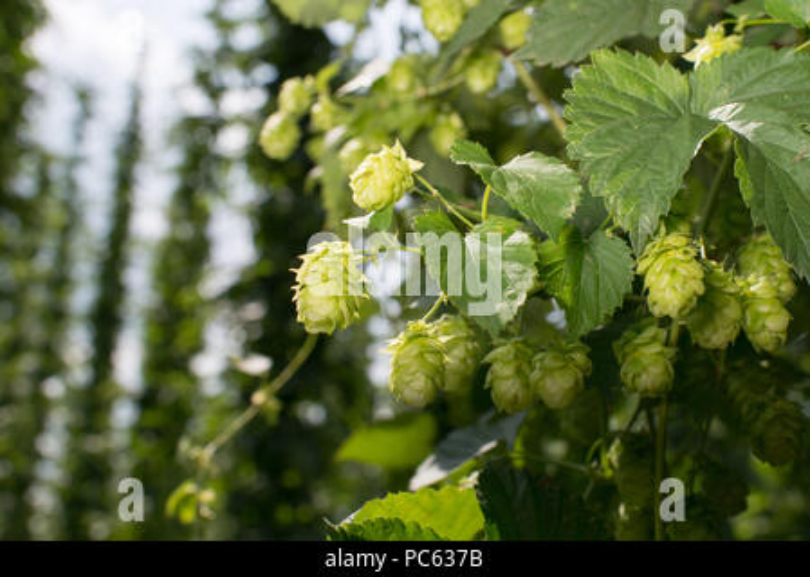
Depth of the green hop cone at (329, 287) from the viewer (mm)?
About 437 mm
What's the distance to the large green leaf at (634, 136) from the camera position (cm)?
About 44.0 cm
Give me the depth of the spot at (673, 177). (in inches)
About 16.9 in
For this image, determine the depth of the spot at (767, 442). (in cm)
About 51.1 cm
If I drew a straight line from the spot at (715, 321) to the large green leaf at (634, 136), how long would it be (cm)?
About 8.4 cm
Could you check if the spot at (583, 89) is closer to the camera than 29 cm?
No
